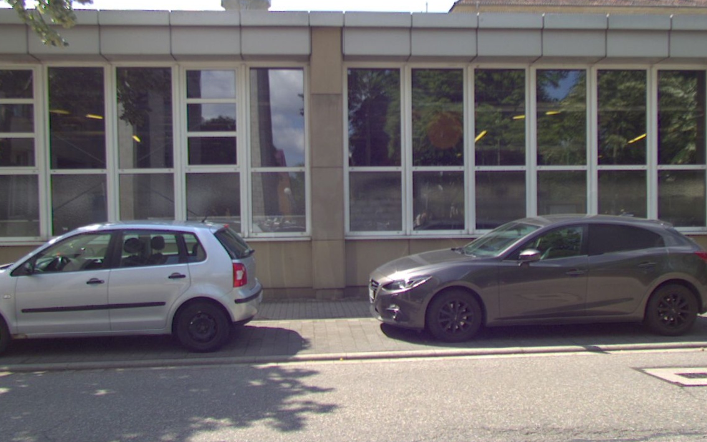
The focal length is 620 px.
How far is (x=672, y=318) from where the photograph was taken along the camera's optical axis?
7554mm

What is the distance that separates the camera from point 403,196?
11371 mm

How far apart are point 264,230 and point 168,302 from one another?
4371mm

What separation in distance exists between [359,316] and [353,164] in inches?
137

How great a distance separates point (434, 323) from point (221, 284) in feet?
8.28

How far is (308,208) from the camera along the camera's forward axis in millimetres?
11236

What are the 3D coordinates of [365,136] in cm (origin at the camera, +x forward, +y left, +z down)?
(1273, -24, -168)

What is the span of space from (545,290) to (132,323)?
480cm

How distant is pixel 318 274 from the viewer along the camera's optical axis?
10.7 meters

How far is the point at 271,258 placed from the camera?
10912 millimetres

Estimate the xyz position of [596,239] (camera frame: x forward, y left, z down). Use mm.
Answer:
(7535, -2917, 212)

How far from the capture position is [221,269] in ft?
22.7

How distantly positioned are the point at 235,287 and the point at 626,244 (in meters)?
4.70

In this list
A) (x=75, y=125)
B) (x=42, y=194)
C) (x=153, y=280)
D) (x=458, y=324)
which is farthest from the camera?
(x=75, y=125)

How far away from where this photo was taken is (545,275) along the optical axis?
7341 millimetres

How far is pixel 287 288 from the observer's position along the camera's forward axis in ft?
36.3

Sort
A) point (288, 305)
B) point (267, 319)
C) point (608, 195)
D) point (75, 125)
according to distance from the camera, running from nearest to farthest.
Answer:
1. point (267, 319)
2. point (288, 305)
3. point (608, 195)
4. point (75, 125)

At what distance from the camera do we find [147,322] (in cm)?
685

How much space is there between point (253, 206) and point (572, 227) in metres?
5.60

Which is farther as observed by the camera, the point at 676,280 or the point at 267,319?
the point at 267,319

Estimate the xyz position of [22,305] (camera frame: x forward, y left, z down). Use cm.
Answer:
(673, 362, 90)

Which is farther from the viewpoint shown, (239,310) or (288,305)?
(288,305)

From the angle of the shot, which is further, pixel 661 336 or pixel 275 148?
pixel 275 148
